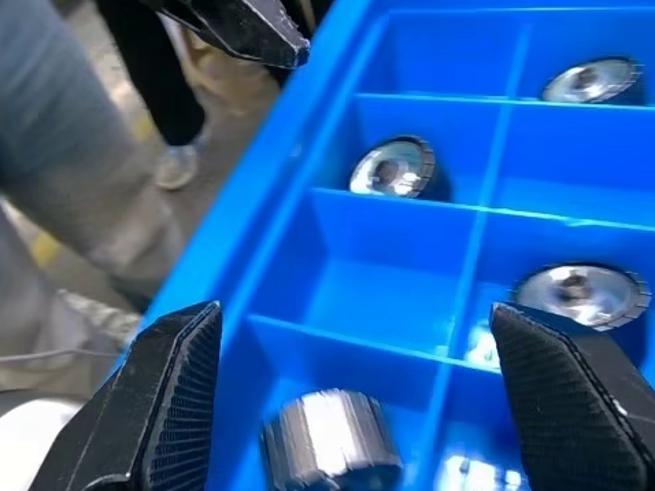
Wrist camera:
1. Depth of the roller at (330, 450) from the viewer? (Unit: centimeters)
13.2 cm
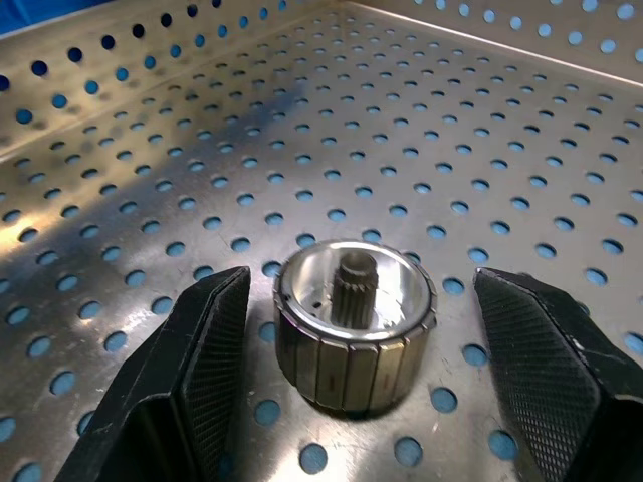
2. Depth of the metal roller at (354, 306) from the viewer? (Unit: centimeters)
8.3 cm
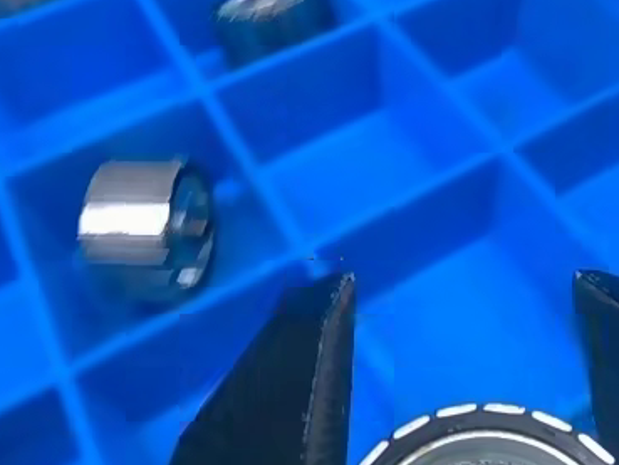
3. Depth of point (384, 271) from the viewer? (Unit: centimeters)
15.4 cm
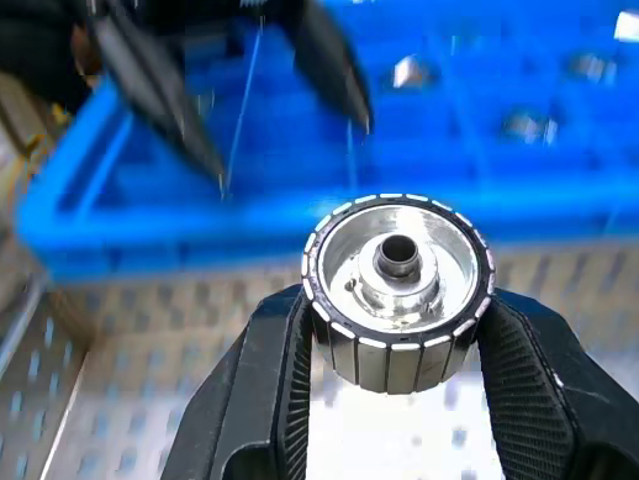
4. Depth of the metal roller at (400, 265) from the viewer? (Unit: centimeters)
8.4 cm
